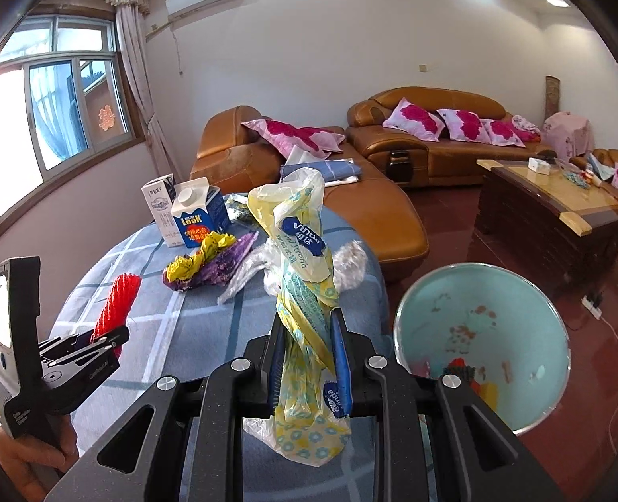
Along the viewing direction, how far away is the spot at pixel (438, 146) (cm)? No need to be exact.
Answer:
159
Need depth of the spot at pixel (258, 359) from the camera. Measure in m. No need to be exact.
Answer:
0.08
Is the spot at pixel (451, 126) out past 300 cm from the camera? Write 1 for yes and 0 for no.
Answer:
0
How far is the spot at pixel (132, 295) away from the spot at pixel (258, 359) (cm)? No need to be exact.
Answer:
23
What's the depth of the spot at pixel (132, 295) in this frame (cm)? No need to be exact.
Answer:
22
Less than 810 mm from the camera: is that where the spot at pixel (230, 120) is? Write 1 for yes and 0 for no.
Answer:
0
